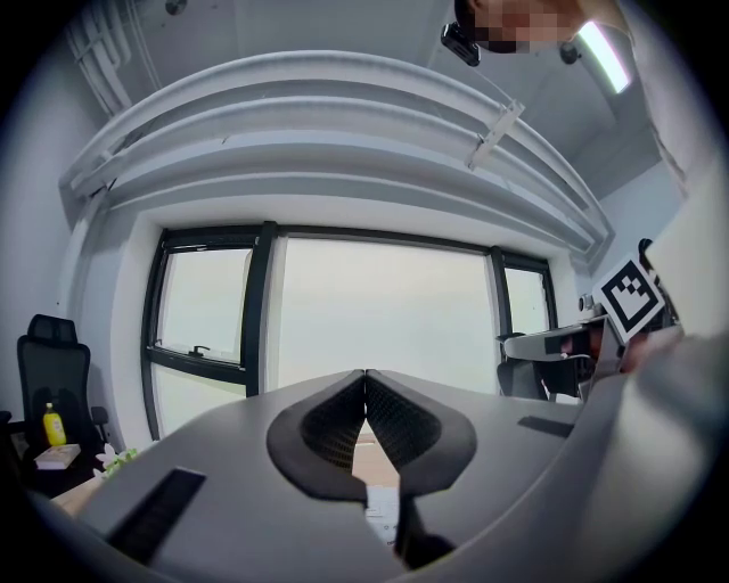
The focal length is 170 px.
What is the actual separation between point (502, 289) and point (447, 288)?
506 millimetres

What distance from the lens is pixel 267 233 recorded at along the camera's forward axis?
35.77 inches

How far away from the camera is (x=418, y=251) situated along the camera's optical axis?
115.3cm

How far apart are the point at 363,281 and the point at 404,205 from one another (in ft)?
1.61

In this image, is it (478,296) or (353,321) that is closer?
(353,321)

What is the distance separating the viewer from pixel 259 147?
2.073 feet

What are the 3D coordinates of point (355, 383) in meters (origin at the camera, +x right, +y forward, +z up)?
(-0.005, 0.095, -0.056)

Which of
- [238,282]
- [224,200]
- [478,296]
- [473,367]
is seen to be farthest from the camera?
[478,296]

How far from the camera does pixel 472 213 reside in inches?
34.71

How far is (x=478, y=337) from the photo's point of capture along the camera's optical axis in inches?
43.22

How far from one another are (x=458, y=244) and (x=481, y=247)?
24.1 cm

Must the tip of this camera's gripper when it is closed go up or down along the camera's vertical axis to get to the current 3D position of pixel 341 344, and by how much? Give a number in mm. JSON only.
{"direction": "down", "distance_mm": 259}

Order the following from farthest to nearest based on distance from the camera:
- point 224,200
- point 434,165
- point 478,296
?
point 478,296 → point 434,165 → point 224,200

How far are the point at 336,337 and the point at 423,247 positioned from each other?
83.2 cm

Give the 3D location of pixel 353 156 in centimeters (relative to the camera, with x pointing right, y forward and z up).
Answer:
(-5.5, 75.4, 68.6)

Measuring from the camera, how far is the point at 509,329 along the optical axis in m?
1.06

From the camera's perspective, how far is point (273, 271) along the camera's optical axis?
0.95 meters

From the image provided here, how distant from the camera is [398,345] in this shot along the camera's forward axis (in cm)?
99.6

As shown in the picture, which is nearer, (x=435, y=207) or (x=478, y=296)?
(x=435, y=207)

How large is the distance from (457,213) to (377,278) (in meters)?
0.61

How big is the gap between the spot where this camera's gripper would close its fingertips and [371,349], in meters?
0.91

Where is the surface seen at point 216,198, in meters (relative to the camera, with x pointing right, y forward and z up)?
(-0.747, 0.652, 0.463)

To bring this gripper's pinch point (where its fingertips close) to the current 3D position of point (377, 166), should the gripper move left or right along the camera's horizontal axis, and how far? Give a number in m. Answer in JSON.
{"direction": "right", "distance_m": 0.064}

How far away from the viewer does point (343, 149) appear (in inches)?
28.03

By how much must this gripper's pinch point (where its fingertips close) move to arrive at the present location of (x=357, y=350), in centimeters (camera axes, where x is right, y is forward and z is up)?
(-5.0, 84.4, -29.5)

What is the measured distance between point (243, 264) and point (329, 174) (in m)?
0.72

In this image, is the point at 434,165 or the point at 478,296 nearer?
the point at 434,165
